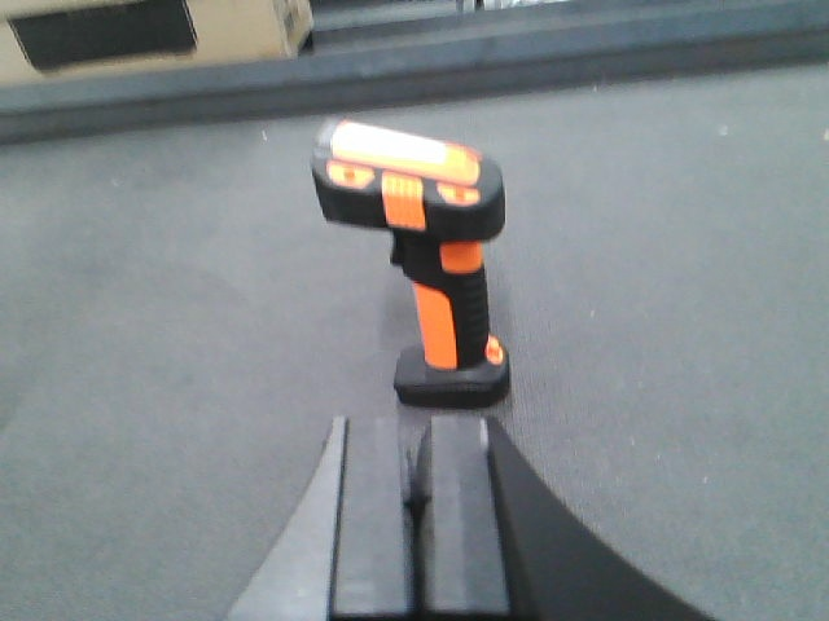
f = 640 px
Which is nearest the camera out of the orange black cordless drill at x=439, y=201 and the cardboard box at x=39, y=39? the orange black cordless drill
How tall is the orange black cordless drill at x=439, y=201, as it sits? 18.3 cm
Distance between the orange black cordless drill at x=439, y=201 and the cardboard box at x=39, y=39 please 83.0 cm
